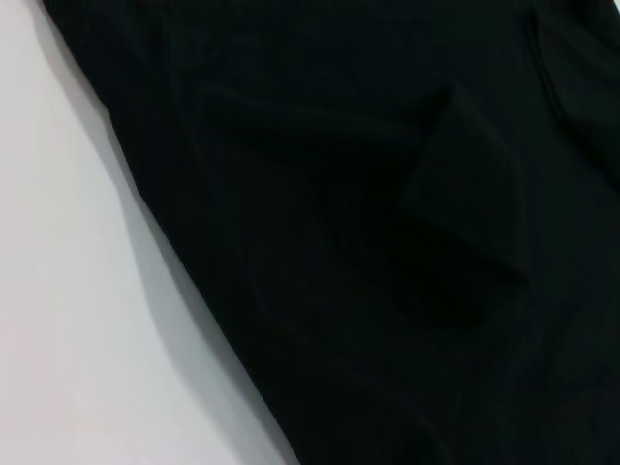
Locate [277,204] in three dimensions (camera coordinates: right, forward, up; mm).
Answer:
(-11, 255, 13)

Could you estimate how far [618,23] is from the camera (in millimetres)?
459

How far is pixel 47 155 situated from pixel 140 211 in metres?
0.036

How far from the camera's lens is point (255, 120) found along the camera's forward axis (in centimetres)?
26.0

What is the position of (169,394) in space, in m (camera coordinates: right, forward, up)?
(-0.043, 0.188, -0.051)

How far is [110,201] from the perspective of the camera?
210mm

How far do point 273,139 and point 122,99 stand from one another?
65 mm

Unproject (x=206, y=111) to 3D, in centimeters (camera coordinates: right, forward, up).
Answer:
(-4.1, 25.2, 5.3)

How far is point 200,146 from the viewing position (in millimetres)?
243

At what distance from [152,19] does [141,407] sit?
0.164 m

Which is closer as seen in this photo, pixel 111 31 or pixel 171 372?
pixel 171 372

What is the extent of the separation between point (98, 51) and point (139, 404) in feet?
0.458

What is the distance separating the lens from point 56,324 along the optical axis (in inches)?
7.19

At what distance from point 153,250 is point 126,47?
9.1 centimetres

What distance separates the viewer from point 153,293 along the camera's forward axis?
20.2cm

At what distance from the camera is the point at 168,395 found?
7.41 inches

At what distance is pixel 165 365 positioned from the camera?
19.2cm

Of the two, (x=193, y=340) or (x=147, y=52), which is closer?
(x=193, y=340)

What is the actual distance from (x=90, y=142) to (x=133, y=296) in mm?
61

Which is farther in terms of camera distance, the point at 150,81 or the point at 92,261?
the point at 150,81

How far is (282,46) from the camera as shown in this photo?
297 millimetres
